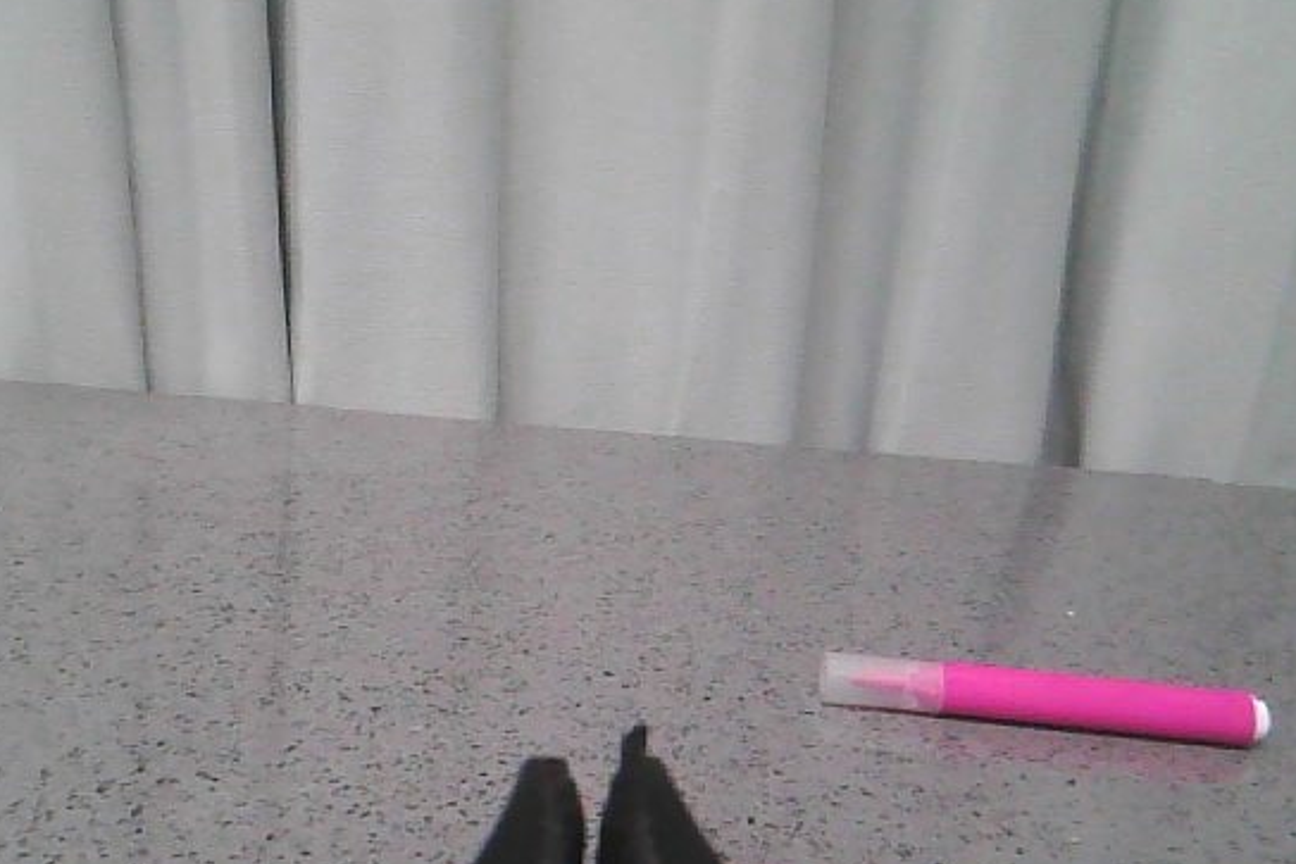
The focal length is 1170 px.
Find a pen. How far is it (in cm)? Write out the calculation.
Pixel: (858, 679)
Endpoints: (820, 674), (1268, 721)
Span in pixels = √((1268 − 820)² + (721 − 674)²) = 450 px
Physical span ≈ 13.2 cm
Depth = focal length × physical span / span in pixels = 1170 × 13.2 / 450 = 34.3 cm
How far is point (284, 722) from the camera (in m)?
0.320
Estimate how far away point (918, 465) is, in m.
0.604
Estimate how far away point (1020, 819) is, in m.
0.307
